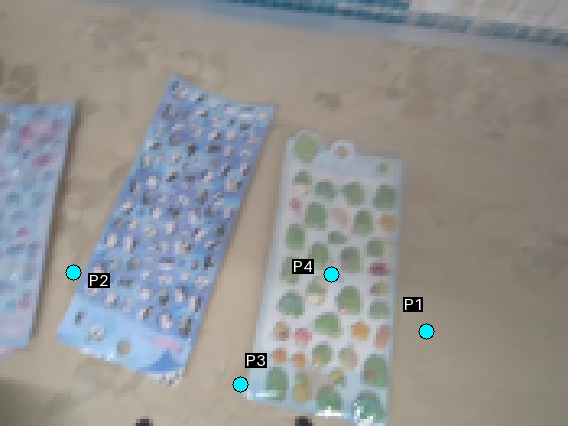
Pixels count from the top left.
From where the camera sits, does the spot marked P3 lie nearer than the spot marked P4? yes
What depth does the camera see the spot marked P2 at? 24.4cm
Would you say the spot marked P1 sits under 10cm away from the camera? no
